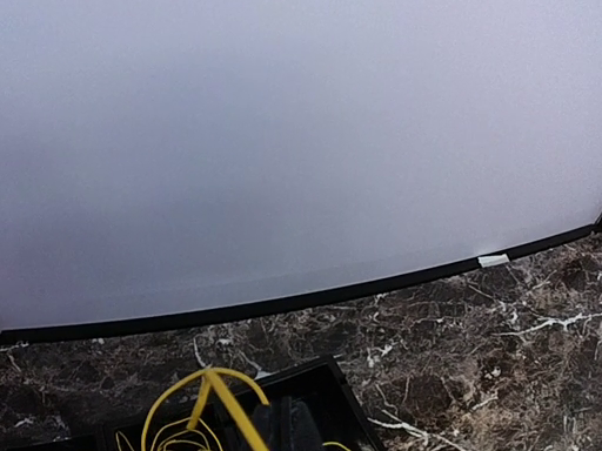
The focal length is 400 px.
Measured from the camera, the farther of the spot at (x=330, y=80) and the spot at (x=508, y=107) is the spot at (x=508, y=107).
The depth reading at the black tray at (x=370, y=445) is 34.3 cm.
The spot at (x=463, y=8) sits 33.4 cm from the camera.
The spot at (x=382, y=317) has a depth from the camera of 53.7 cm.
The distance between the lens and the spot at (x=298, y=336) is 50.7 cm.
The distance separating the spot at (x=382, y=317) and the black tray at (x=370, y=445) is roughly 21.6 cm.
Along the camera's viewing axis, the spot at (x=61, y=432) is 36.8 cm out.
